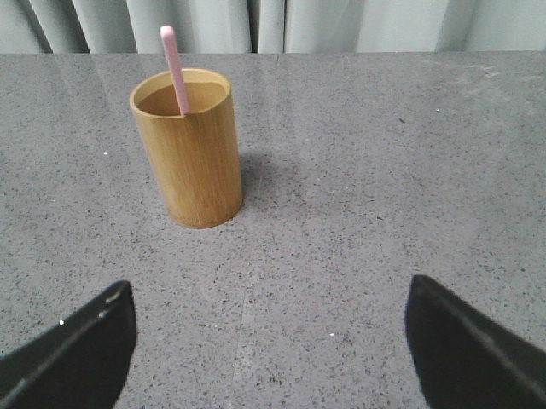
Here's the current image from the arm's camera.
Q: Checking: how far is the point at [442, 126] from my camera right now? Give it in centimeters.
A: Estimated at 51.8 centimeters.
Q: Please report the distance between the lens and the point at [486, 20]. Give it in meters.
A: Close to 0.655 meters.
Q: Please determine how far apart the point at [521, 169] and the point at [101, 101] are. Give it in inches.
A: Looks like 21.0 inches.
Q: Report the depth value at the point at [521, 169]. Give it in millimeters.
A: 455 millimeters or so.
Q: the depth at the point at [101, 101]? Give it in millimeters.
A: Approximately 592 millimeters.
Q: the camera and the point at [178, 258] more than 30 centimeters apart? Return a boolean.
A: true
